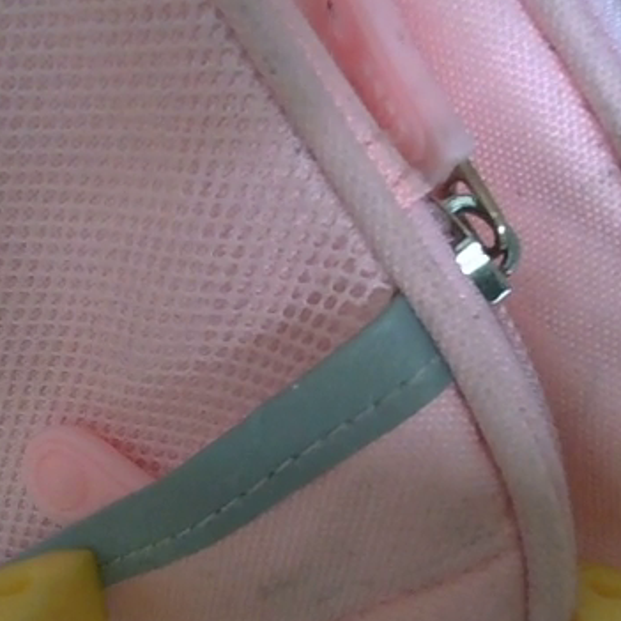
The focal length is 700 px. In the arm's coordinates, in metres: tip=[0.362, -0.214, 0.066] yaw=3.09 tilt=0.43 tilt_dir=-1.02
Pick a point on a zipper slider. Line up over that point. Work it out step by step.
Zipper slider: at (356, 16)
Going straight down, the gripper lands at: (309, 584)
Error right in the image ≈ 0.008 m
Error up in the image ≈ 0.069 m
Image right, in the arm's axes = (cos(yaw), sin(yaw)) = (cos(3.09), sin(3.09)) = (-0.999, 0.052)
Image up, in the arm's axes = (-sin(yaw), cos(yaw)) = (-0.052, -0.999)
Move = error right × image right + error up × image up = 0.008 × (-0.999, 0.052) + 0.069 × (-0.052, -0.999) = (-0.012, -0.069) m
New position = tip + move = (0.362, -0.214) + (-0.012, -0.069) = (0.350, -0.283) m
Length of the move = √((-0.012)² + (-0.069)²) = 0.070 m
Lined up to begin with (within 0.02 m)? 0.070 ≥ 0.02, so no
